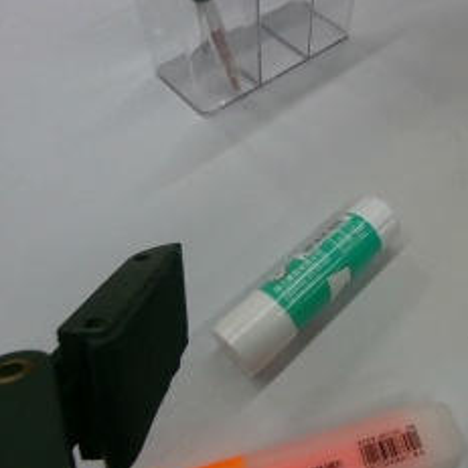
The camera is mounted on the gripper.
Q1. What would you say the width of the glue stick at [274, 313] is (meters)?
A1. About 0.024 meters, judging by the image.

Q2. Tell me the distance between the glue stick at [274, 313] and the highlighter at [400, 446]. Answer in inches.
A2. It comes to 2.7 inches.

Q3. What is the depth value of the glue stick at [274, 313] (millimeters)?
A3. Around 175 millimeters.

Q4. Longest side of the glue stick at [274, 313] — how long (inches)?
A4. 3.8 inches end to end.

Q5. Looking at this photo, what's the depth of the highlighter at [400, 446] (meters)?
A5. It's about 0.160 meters away.

